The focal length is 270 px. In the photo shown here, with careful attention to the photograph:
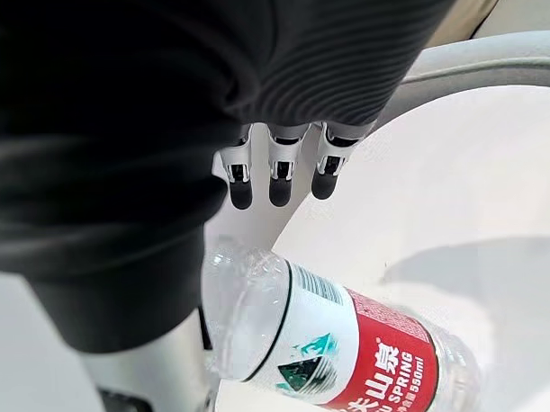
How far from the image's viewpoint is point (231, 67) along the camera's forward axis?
5.0cm

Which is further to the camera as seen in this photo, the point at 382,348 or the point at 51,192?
the point at 382,348

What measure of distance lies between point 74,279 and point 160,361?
27 millimetres

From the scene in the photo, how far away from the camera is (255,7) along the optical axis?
4.3cm

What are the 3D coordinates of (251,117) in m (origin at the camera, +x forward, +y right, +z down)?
(0.075, -0.006, -0.024)

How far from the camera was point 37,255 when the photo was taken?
0.045 m

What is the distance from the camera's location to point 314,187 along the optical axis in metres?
0.162

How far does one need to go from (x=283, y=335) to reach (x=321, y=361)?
0.069 feet

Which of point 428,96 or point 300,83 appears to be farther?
point 428,96

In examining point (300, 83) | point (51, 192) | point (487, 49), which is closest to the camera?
point (51, 192)

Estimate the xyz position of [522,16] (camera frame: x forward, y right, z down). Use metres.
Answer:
(0.436, 0.393, -0.301)

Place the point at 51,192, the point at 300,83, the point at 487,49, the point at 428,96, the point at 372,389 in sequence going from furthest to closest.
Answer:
the point at 428,96, the point at 487,49, the point at 372,389, the point at 300,83, the point at 51,192

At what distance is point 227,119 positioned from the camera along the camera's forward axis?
2.21 inches

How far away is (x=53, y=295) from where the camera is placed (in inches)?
1.92

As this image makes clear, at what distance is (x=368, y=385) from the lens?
0.387 ft

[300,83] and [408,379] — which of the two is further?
[408,379]

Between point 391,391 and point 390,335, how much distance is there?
0.024 m

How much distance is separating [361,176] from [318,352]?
26.6 centimetres

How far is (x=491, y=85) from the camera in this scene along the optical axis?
0.291m

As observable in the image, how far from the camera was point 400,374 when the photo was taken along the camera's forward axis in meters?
0.123

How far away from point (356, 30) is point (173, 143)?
0.040 meters

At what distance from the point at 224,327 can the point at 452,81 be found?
1.191 ft

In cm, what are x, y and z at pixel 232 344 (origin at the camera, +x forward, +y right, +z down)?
(10.6, -1.7, 5.5)
